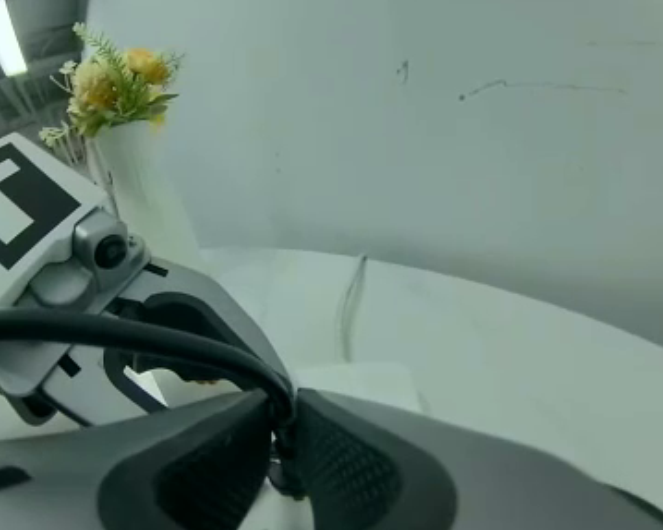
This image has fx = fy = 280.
The z-distance from the camera to pixel <266, 279> is 36.4 centimetres.
Relative to the camera, pixel <499, 414> sits at a depth of 16.3 centimetres.
The camera depth at pixel <255, 231> is 58.0 centimetres.
Pixel <65, 37> and pixel <494, 198> differ in depth, and the closer of them is pixel <494, 198>.
The distance from the camera to pixel <213, 65> is 43.1 centimetres.
